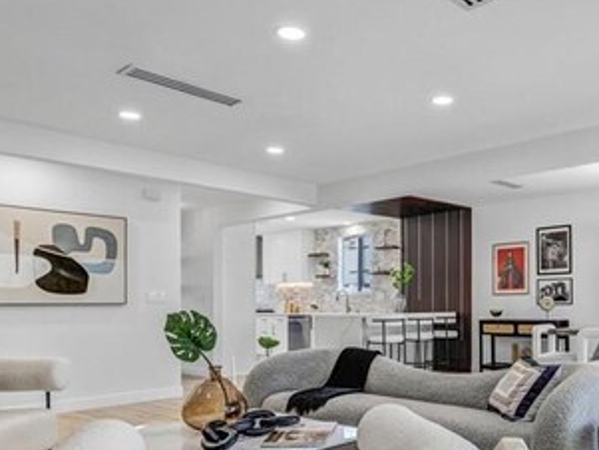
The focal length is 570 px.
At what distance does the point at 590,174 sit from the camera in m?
5.73

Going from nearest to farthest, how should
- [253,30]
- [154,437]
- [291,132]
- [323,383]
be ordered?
[154,437], [253,30], [323,383], [291,132]

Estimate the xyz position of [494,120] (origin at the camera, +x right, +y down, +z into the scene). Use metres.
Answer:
(1.56, -0.82, 4.45)

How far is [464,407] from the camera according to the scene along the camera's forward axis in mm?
3016

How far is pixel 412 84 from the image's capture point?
12.6 feet

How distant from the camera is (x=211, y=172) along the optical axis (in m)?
6.20

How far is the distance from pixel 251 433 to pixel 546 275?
550 cm

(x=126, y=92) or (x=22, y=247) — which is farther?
(x=22, y=247)

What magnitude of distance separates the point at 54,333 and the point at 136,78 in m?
2.90

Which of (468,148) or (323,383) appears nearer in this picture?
(323,383)

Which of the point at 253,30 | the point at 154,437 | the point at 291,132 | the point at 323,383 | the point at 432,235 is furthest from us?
the point at 432,235

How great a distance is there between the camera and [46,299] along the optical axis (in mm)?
5727

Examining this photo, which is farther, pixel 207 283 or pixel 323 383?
pixel 207 283

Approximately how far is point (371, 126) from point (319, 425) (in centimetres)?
282

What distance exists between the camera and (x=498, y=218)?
748 cm

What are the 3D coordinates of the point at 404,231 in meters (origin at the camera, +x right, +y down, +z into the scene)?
(1.65, 0.12, 8.62)

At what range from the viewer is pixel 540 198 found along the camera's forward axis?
7000 millimetres

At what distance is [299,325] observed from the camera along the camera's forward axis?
30.8ft

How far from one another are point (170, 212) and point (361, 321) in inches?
125

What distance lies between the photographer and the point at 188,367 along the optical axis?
8460 millimetres

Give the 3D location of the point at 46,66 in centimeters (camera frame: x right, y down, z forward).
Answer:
(-144, -90, 391)

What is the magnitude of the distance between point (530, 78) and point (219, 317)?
5.76 meters

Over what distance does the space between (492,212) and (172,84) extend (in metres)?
4.94
